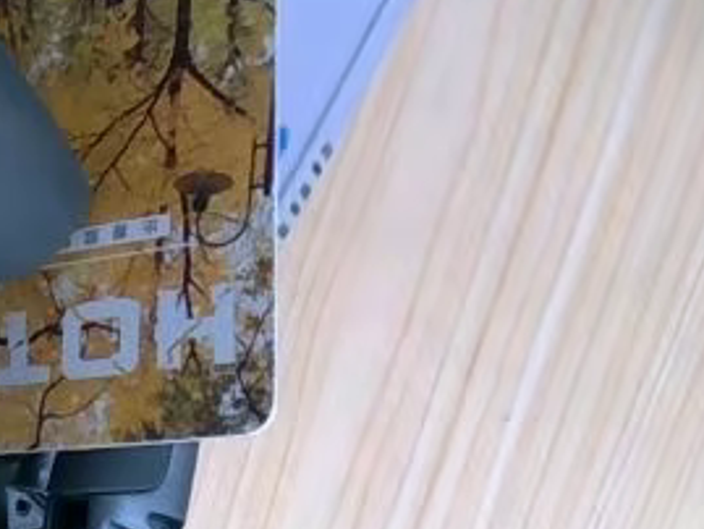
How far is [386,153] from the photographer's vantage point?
0.238 metres

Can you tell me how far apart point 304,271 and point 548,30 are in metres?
0.070

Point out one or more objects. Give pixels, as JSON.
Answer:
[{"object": "card", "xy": [71, 119]}]

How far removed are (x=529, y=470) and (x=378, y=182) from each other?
3.21 inches

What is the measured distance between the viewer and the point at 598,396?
0.280 m

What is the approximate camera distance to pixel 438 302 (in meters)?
0.252

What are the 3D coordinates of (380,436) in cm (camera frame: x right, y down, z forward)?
(0.6, 3.7, 25.1)

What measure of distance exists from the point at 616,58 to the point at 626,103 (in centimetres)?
1.0

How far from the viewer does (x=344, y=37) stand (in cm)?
22.4

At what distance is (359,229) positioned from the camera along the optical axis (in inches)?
9.37

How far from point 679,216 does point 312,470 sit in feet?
0.335

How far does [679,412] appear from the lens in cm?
29.4

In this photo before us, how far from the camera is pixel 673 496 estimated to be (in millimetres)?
299

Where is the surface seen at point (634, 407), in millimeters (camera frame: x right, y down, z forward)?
(64, 34, 287)

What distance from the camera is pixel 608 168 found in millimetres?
267
